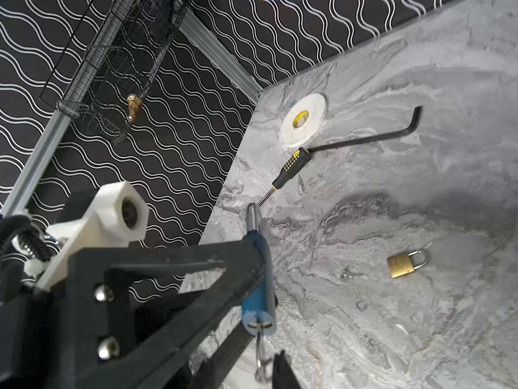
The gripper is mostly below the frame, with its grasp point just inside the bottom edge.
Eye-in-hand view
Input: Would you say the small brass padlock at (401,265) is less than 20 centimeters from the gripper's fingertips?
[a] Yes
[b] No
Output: b
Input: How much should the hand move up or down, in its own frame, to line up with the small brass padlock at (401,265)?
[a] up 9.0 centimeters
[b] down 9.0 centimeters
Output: b
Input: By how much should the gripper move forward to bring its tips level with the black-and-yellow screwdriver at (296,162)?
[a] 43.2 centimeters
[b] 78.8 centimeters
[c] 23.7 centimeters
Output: a
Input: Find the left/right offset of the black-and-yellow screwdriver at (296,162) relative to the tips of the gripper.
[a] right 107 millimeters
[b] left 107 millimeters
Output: a
